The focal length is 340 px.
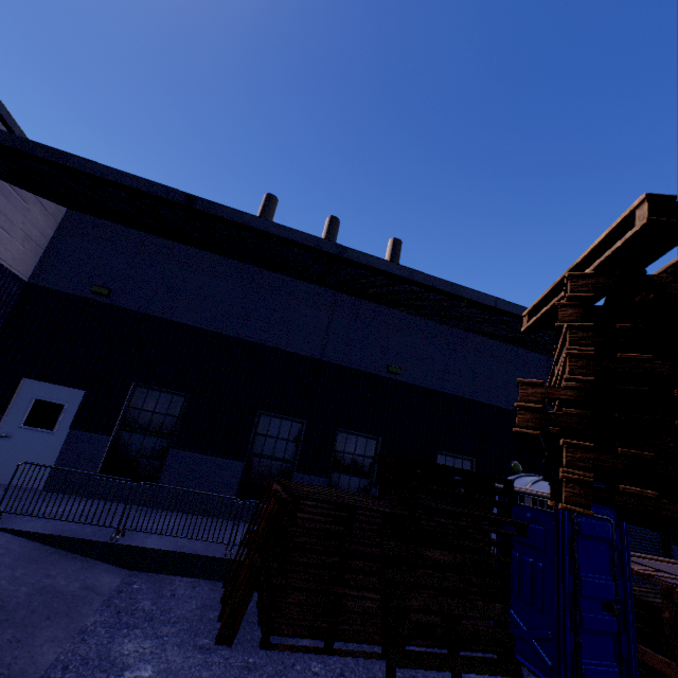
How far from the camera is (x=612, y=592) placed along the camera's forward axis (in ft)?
17.8

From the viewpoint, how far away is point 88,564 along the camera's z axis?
5676 mm

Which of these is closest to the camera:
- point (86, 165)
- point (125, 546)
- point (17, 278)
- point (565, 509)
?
point (565, 509)

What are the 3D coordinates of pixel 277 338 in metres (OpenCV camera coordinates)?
(-1.98, -0.02, 10.85)

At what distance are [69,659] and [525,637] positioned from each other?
254 inches

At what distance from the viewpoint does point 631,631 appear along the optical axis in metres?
5.34

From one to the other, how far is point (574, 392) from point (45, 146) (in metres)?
6.50

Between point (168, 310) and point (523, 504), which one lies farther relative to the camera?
point (168, 310)

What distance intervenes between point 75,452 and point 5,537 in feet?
11.2

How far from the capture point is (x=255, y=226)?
16.2 ft

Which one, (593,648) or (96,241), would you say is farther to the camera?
(96,241)

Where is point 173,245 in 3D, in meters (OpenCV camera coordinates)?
(-5.26, -2.97, 10.75)

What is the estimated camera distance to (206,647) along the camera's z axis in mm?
4305

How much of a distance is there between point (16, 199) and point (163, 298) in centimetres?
391

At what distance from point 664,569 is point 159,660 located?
836 cm

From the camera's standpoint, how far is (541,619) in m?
5.45

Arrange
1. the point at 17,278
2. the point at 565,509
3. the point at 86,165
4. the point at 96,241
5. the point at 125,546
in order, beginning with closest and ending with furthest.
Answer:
the point at 565,509 < the point at 86,165 < the point at 125,546 < the point at 17,278 < the point at 96,241

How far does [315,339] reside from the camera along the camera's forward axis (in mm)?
11180

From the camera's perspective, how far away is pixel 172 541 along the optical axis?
6.66 meters

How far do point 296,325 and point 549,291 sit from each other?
8.54 metres

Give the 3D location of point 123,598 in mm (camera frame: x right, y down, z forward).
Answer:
(-3212, 3859, 5051)

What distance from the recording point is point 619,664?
517cm

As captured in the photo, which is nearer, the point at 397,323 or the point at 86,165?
the point at 86,165
